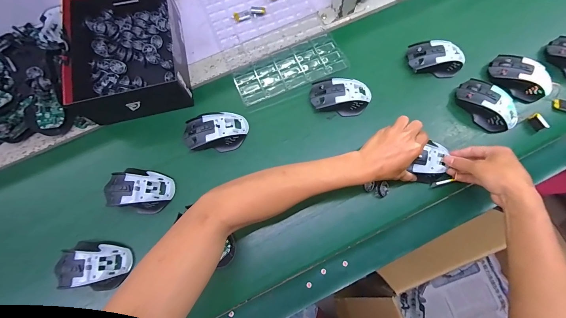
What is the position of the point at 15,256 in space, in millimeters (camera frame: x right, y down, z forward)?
(-449, 163, 454)

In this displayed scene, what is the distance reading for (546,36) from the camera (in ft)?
1.93

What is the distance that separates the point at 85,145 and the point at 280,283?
0.44 m

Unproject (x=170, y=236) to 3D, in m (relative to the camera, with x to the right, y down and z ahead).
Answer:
(-0.136, 0.094, 0.326)

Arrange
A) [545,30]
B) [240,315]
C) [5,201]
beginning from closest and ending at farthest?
[240,315] < [5,201] < [545,30]

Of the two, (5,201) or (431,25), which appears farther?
(431,25)

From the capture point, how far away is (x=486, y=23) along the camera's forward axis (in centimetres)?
60.3

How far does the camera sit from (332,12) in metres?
0.58

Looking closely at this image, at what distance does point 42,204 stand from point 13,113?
17.9cm

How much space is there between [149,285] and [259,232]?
20.7 centimetres

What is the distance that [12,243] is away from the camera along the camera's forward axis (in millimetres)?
456

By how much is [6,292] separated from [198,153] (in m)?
0.38

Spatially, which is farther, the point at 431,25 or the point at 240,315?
the point at 431,25

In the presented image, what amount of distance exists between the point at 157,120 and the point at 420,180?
19.72 inches

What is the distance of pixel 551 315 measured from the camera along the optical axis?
302mm

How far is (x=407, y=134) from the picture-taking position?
409 millimetres

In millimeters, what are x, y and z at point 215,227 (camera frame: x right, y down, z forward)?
(-84, 85, 337)

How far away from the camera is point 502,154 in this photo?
16.18 inches

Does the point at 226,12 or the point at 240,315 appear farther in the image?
the point at 226,12

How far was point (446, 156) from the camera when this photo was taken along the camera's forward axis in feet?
1.55

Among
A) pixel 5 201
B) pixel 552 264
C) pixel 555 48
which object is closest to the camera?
pixel 552 264

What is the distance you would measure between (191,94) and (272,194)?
28.4 cm

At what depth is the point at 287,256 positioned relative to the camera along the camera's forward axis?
1.515ft
